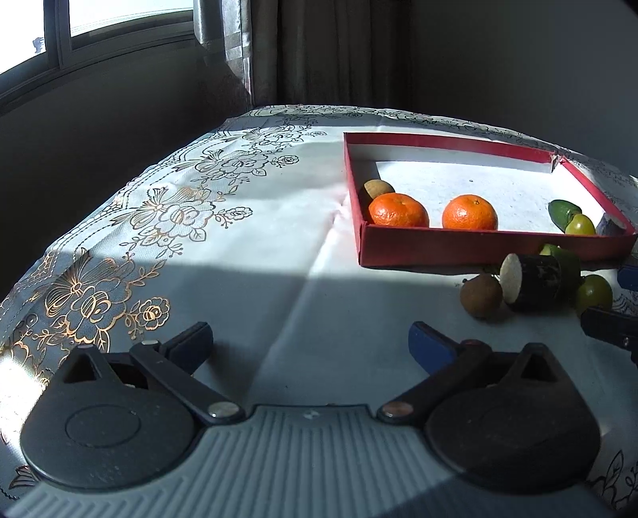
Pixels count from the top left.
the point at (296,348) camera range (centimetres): 15
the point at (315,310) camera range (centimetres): 17
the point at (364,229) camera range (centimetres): 18
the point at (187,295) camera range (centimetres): 18
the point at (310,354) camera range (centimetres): 15
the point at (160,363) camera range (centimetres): 8
